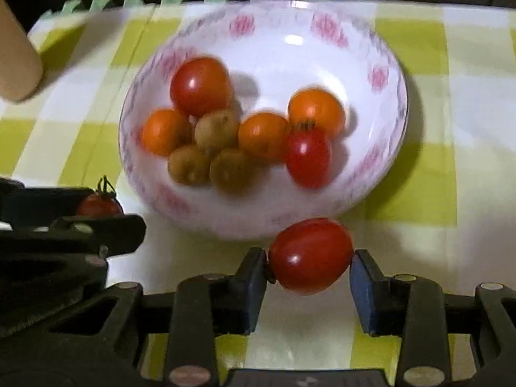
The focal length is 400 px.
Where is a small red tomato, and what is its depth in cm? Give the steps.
Position in the image: (307, 157)
Opposite edges: (305, 187), (311, 129)
Size in the image = √((311 - 305)² + (187 - 129)²) = 58 px
Actual size ≈ 3.3 cm
Depth = focal length × actual size / size in the image = 400 × 3.3 / 58 = 22.8 cm
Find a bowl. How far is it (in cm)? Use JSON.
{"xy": [277, 49], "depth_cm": 28.4}
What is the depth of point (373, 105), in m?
0.247
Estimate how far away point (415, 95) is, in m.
0.264
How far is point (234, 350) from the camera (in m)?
0.200
